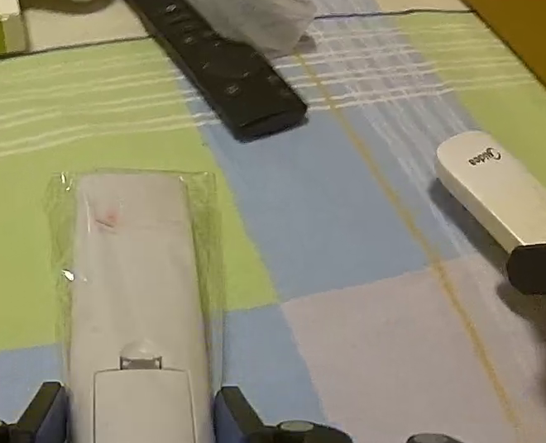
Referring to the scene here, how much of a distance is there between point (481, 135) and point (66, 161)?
0.18 metres

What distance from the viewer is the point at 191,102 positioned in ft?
0.94

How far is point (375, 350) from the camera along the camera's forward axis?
0.22 meters

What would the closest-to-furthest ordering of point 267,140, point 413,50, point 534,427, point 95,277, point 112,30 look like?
point 95,277
point 534,427
point 267,140
point 112,30
point 413,50

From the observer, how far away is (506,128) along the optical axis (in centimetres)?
31.6

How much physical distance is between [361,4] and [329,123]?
12.1 centimetres

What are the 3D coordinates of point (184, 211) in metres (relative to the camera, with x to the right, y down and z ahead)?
(-0.028, -0.003, 0.193)

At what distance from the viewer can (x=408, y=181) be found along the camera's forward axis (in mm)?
275

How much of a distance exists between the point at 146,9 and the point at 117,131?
0.278 ft

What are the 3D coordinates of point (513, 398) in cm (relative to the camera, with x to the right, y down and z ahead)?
(9.3, 6.4, 21.5)

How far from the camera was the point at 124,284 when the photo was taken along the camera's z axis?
0.17m

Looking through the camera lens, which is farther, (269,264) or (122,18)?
(122,18)

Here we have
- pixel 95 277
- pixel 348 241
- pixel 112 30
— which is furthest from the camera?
pixel 112 30

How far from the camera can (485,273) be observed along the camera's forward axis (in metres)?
0.25

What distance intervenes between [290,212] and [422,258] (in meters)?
0.06

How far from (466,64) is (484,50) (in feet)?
0.09

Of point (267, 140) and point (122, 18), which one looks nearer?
point (267, 140)

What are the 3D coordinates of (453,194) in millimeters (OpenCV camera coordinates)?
(76, -12, 251)

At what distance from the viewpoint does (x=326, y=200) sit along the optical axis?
260 mm

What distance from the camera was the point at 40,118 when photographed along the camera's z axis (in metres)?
0.26

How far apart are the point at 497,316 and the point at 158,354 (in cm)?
14.6

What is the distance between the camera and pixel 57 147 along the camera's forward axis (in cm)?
25.4

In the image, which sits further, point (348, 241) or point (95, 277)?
point (348, 241)
